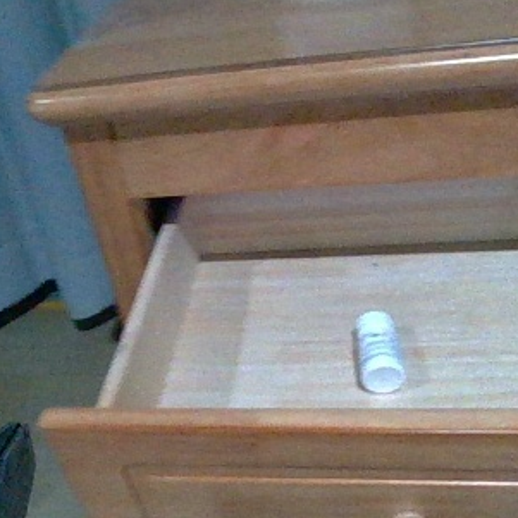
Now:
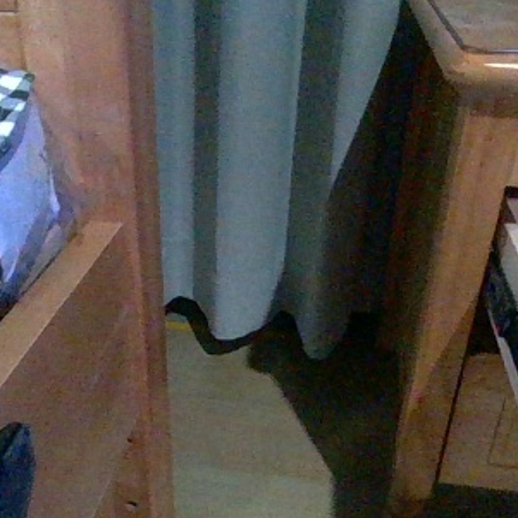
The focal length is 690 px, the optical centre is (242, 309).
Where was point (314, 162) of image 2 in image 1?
hidden
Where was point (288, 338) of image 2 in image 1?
hidden
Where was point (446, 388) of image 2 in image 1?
hidden
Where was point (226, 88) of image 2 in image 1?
hidden
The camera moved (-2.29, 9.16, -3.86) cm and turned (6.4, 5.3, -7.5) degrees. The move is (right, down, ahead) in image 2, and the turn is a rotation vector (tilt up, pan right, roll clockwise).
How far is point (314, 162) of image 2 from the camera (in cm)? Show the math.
In image 1: hidden, so can't triangulate
Estimated depth ≈ 84.2 cm
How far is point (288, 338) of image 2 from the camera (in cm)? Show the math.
In image 1: hidden, so can't triangulate
Estimated depth ≈ 101.1 cm
